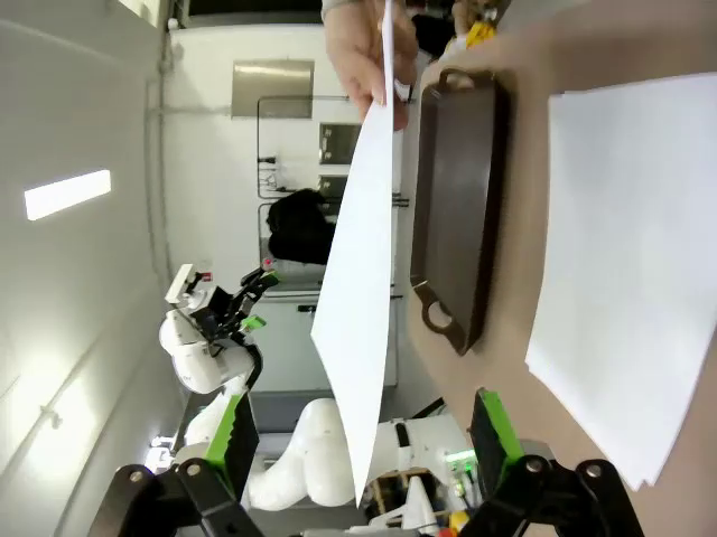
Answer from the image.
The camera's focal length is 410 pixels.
Question: Tell me the distance between the camera and the point at <598, 361>. In centimeters, please. Return JSON.
Answer: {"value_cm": 30.6}

Question: In this picture, how far from the camera is the point at <320, 421> (centimeters)? Return JSON.
Answer: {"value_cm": 83.7}

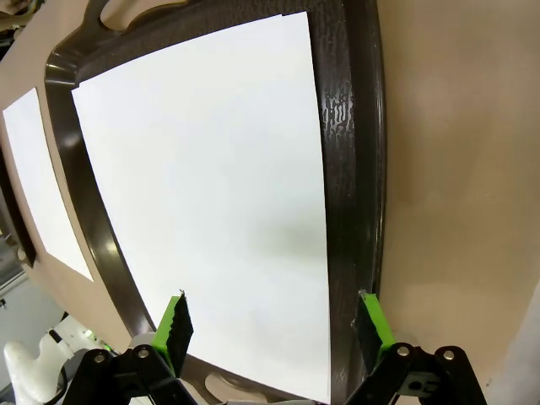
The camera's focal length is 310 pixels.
Question: Tell me the distance between the camera and the point at <247, 148>. In centimeters, please. Return JSON.
Answer: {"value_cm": 17.3}

Question: In this picture, how far from the camera is the point at <90, 200> (centimeters)? Return JSON.
Answer: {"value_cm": 27.2}

